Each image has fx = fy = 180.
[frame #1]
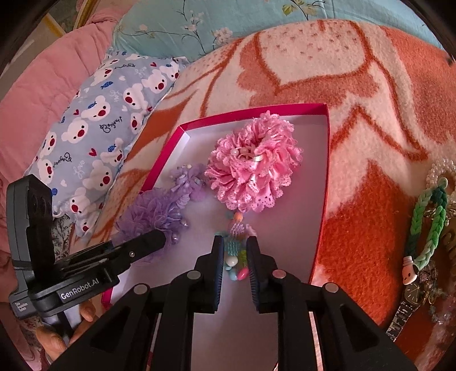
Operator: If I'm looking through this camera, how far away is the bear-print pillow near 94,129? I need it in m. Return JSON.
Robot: {"value_m": 0.280}
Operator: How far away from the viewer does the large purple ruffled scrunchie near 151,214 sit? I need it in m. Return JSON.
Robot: {"value_m": 0.172}
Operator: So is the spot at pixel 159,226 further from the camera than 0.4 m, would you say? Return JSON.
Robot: {"value": false}
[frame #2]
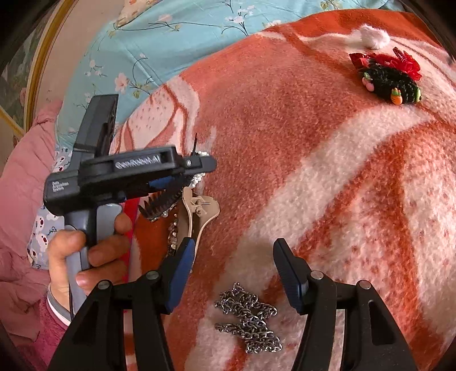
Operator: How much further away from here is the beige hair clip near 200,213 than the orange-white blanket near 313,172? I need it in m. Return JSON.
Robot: {"value_m": 0.048}
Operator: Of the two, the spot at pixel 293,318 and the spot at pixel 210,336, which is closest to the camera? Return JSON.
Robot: {"value": "spot at pixel 293,318"}
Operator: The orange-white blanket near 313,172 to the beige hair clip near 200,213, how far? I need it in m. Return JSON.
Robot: {"value_m": 0.119}
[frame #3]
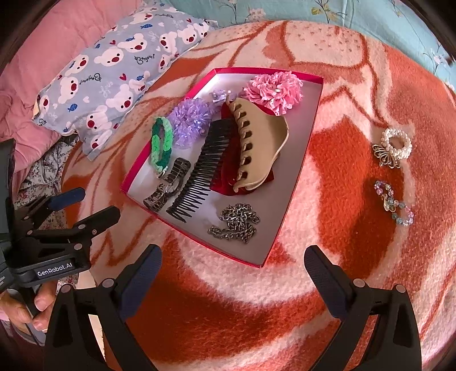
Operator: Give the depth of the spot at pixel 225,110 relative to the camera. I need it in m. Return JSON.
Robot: {"value_m": 0.215}
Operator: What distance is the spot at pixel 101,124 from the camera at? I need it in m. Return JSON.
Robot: {"value_m": 0.307}
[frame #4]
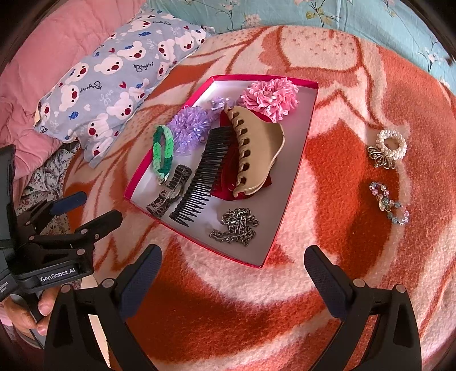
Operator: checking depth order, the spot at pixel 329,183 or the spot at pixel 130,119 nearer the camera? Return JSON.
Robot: {"value": "spot at pixel 329,183"}
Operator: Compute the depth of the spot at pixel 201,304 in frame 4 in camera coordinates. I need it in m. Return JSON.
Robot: {"value_m": 0.158}
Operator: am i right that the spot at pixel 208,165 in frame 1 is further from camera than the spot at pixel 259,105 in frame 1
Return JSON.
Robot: {"value": false}
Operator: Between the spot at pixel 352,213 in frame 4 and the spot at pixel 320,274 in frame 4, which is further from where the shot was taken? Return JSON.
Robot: {"value": "spot at pixel 352,213 in frame 4"}
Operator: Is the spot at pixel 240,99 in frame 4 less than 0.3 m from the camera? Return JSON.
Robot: {"value": true}
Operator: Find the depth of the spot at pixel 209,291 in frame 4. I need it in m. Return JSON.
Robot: {"value_m": 0.164}
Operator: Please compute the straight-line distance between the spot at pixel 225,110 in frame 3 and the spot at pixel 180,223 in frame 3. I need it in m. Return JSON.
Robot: {"value_m": 0.154}
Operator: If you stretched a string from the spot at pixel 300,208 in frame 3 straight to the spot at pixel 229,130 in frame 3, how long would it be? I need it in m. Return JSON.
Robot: {"value_m": 0.118}
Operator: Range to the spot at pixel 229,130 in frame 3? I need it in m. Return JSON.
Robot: {"value_m": 0.196}
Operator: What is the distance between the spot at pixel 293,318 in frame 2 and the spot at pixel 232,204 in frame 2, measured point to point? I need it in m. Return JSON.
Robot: {"value_m": 0.122}
